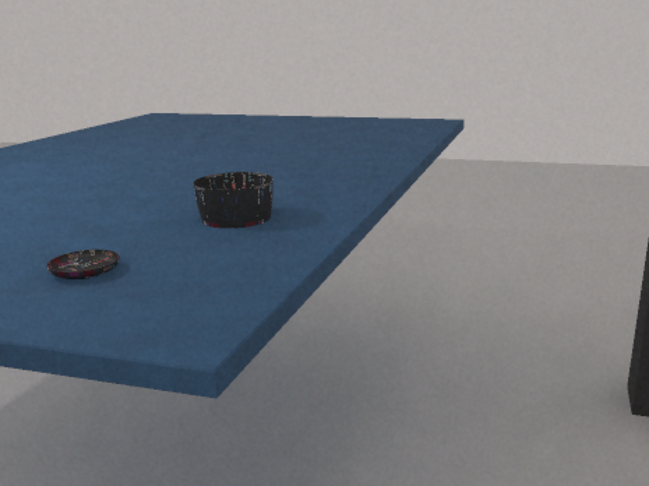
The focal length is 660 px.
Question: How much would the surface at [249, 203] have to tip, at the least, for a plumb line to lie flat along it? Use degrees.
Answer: 6

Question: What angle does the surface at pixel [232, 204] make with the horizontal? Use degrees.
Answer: 84

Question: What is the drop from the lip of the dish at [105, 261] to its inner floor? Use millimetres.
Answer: 11

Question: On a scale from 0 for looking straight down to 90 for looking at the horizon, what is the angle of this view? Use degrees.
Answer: 72

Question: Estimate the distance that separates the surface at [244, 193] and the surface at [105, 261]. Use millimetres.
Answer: 228

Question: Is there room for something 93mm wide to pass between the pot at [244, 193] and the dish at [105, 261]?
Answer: Yes

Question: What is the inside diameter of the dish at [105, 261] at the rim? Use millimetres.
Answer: 83

